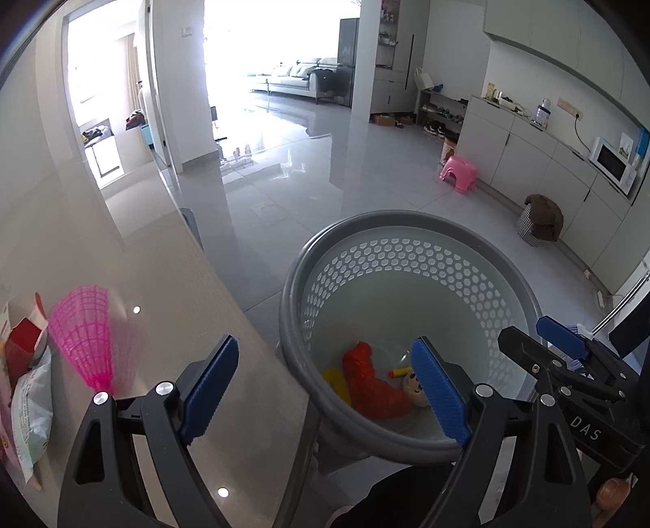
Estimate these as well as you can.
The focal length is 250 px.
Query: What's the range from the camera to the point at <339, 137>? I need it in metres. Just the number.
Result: 2.45
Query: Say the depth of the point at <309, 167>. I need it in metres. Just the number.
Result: 1.93
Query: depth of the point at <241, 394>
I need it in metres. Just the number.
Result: 0.12
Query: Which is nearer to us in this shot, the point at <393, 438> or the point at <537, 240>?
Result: point at <393, 438>
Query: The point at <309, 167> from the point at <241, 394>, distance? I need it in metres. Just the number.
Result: 2.03
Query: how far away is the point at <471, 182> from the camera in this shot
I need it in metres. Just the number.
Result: 1.82
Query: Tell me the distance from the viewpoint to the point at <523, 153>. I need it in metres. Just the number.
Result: 1.40
